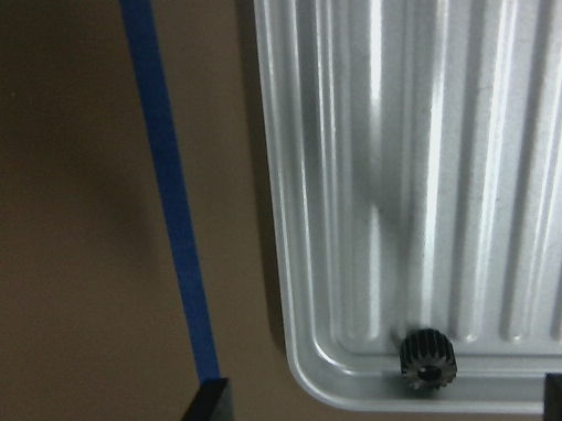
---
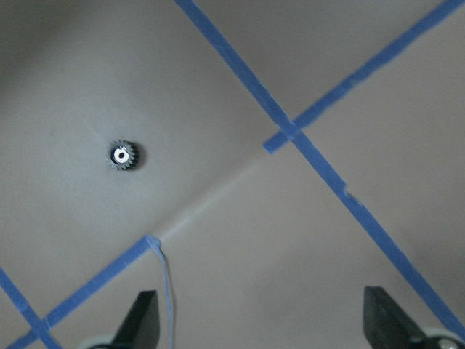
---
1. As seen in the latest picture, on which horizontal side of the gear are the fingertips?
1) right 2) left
1
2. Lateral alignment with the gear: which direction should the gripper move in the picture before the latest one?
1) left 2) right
2
